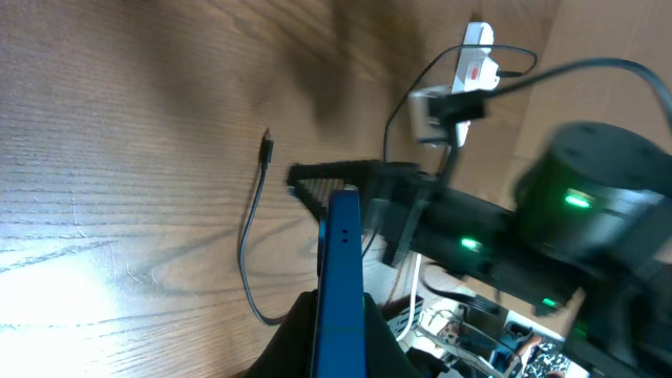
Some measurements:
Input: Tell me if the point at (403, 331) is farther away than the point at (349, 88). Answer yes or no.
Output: yes
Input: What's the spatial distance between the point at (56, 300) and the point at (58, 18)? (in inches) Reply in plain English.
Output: I'd say 7.8 inches.
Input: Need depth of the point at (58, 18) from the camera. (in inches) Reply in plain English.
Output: Looks like 8.2 inches.
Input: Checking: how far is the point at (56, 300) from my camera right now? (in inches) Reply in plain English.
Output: Around 10.0 inches.
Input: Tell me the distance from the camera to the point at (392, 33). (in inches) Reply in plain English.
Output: About 17.0 inches from the camera.
